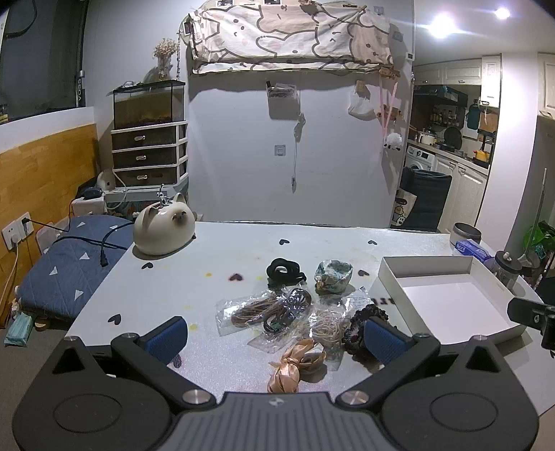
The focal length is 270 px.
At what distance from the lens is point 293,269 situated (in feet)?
1.836

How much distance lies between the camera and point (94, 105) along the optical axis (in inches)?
44.78

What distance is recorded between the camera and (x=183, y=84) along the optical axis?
113.1cm

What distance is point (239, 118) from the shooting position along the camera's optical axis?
1.257 meters

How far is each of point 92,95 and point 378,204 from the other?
1.753 meters

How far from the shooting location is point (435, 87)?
8.073 ft

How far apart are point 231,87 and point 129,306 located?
1.114 meters

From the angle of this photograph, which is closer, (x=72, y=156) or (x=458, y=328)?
(x=458, y=328)

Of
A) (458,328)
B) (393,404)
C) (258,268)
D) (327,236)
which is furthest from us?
(327,236)

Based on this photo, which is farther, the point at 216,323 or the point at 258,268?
the point at 258,268

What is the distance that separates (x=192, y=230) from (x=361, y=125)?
3.349ft

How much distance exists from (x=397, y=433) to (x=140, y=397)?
0.201 ft

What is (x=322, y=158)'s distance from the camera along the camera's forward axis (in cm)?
135.1

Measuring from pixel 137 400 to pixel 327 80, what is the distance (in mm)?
1392

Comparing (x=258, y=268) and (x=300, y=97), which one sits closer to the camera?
(x=258, y=268)

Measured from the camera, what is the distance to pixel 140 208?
1.089m

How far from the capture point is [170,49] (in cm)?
97.7

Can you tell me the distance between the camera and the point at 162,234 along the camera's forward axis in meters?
0.606

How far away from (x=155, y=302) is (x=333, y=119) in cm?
117.2

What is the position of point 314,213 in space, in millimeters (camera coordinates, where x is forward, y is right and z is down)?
(1470, 205, -68)

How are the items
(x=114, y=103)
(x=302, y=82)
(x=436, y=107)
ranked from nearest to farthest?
(x=114, y=103), (x=302, y=82), (x=436, y=107)

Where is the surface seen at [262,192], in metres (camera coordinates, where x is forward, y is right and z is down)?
(1.423, -0.078, -0.176)

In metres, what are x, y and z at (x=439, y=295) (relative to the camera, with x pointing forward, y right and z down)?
(0.525, 0.378, 0.153)
